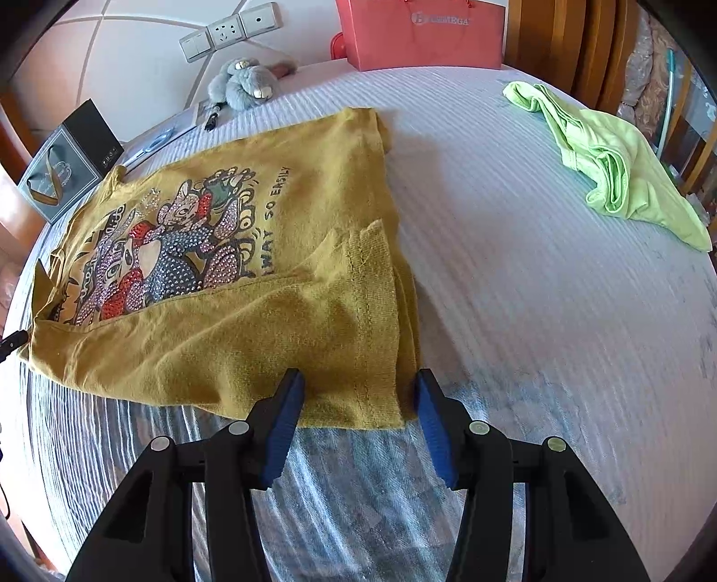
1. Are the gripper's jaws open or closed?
They are open.
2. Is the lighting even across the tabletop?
No, the tabletop looks bright and washed out in some parts and darker and bluish near the front.
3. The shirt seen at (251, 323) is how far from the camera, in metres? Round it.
around 0.12 m
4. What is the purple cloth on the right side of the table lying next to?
That cloth is lime green, not purple.
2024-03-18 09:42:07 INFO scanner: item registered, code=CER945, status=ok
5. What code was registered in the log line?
CER945
